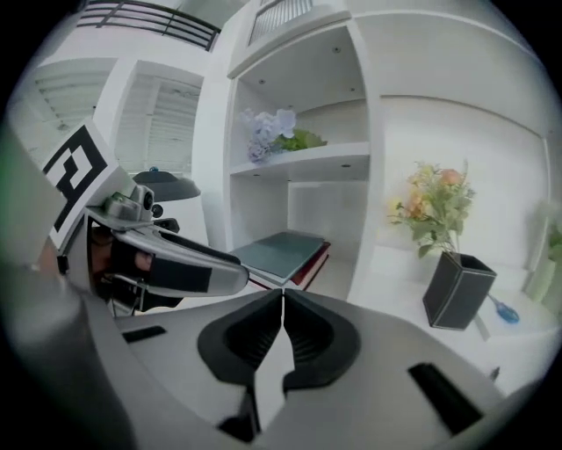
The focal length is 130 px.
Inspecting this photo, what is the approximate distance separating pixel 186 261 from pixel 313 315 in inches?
3.41

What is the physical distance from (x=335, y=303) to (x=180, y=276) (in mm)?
103

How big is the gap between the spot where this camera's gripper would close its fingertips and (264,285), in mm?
170

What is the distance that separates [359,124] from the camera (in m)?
0.28

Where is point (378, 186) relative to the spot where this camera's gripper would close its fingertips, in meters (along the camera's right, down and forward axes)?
(0.105, -0.093, 0.011)

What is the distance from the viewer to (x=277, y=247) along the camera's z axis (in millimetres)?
314

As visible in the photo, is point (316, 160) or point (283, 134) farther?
point (283, 134)

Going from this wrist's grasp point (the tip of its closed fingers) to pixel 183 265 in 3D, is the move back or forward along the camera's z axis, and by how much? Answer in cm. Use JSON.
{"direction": "back", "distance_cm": 3.3}

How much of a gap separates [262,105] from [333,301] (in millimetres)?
434

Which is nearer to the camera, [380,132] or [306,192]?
[380,132]

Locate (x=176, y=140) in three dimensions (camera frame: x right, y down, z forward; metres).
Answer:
(-2.782, -2.214, 2.537)

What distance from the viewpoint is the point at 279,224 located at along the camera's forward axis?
438mm

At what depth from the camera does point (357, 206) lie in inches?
13.37

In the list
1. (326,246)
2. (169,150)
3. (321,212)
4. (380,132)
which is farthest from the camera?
(169,150)

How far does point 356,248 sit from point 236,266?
35.2 centimetres

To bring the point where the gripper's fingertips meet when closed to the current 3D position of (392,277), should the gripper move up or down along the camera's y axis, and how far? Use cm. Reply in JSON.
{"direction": "down", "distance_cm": 8.8}

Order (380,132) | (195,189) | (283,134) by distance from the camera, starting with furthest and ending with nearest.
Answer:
(195,189), (283,134), (380,132)

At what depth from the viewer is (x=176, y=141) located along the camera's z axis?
258.3cm

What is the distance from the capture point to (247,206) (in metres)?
0.32

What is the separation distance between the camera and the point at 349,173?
9.01 inches

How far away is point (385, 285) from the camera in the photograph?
26.4 centimetres

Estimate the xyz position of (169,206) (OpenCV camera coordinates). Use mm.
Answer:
(-485, -78, 454)

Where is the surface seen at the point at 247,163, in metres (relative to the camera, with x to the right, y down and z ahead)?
(-0.067, -0.112, 0.224)

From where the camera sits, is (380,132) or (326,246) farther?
(326,246)

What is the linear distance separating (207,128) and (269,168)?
1.08 meters

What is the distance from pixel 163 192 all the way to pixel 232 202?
1.393ft

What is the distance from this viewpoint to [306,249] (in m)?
0.31
